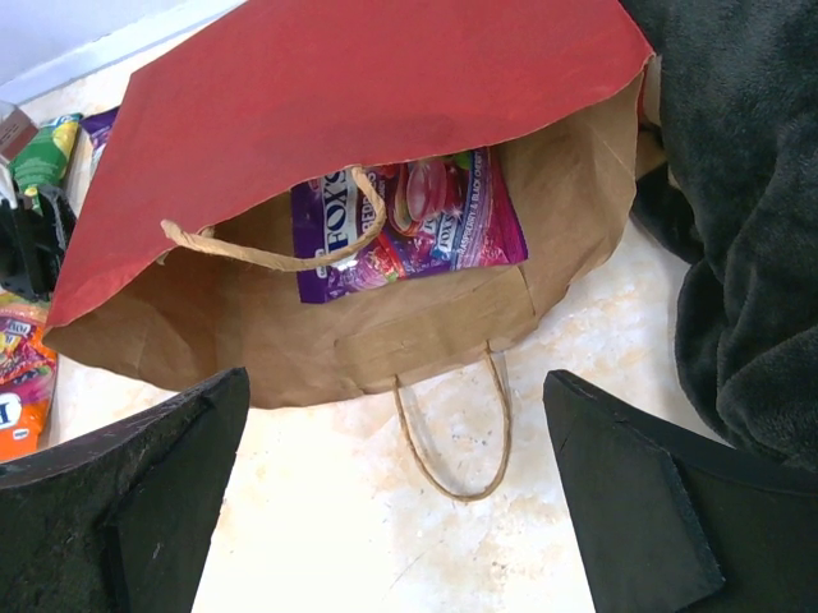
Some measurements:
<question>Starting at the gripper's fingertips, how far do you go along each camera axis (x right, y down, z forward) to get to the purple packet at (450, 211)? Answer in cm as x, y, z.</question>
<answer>(3.3, -9.1, 20.7)</answer>
